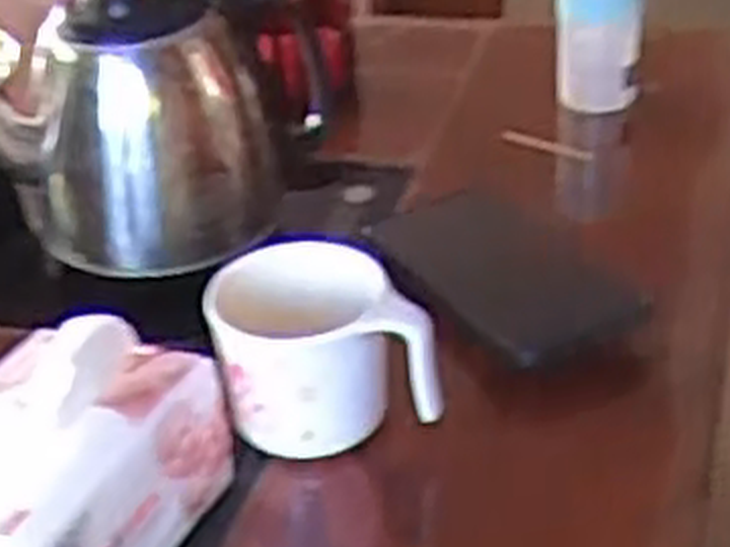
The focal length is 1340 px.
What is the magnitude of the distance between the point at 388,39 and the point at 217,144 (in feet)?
0.80

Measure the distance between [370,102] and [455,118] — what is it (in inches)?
2.95

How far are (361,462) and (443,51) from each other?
0.47 meters

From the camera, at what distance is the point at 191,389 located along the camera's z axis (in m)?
0.54

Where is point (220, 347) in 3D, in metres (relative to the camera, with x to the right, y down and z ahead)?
(-0.061, 0.031, 0.556)

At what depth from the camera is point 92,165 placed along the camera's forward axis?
675 mm

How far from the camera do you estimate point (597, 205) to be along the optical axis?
90.8 centimetres

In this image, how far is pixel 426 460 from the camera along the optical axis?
0.60 meters

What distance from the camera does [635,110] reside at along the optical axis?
88.0 cm

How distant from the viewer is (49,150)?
69.3 centimetres

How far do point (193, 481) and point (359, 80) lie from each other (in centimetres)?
45.0

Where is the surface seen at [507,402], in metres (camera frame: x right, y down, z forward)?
(0.067, 0.060, 0.623)

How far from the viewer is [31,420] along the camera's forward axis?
0.51m

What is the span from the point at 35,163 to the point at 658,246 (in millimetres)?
457

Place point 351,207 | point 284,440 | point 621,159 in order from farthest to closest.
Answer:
point 621,159
point 351,207
point 284,440

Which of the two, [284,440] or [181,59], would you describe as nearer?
[284,440]

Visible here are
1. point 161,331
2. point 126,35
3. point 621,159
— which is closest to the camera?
point 126,35

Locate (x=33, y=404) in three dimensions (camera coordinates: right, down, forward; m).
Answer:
(-0.131, 0.051, 0.522)

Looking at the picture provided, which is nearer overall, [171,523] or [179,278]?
[171,523]

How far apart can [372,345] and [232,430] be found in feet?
0.24

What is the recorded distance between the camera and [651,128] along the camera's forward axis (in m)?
0.89

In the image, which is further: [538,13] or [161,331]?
[538,13]

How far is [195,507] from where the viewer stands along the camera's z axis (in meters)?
0.56
